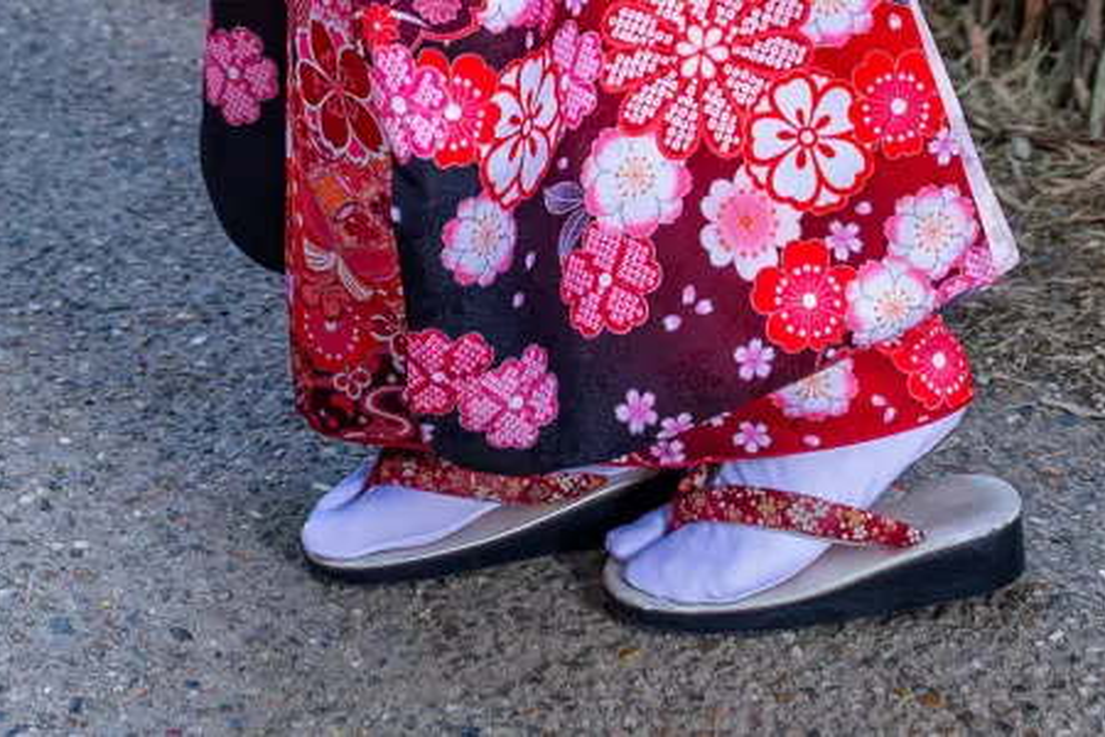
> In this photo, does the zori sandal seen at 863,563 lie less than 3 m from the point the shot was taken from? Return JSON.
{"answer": true}
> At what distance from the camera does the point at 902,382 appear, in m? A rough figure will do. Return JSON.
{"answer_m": 1.6}
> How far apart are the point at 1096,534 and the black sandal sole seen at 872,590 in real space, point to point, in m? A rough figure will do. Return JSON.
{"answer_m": 0.2}
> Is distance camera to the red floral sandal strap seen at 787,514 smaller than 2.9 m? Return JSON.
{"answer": true}
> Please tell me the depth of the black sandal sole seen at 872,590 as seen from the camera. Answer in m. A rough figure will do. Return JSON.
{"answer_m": 1.6}
